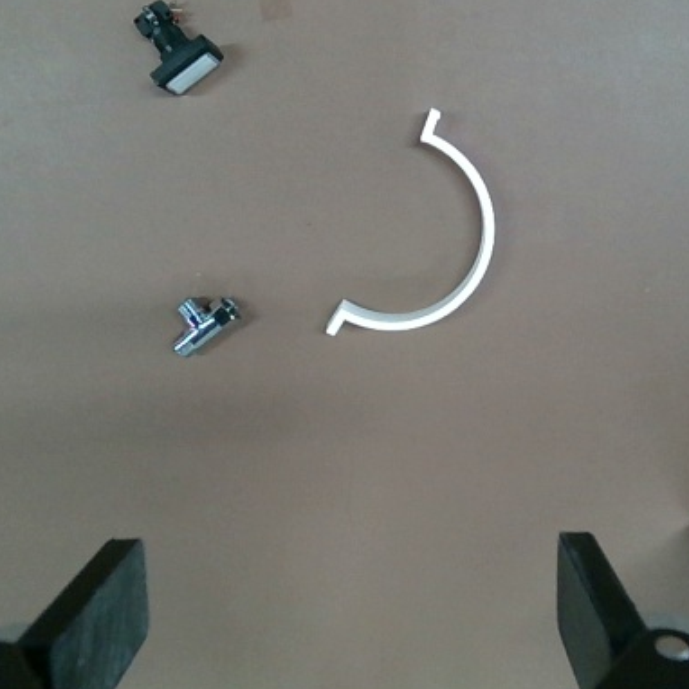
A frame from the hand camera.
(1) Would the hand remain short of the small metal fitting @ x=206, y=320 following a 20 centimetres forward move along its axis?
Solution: yes
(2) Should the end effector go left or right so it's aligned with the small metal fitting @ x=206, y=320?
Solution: left
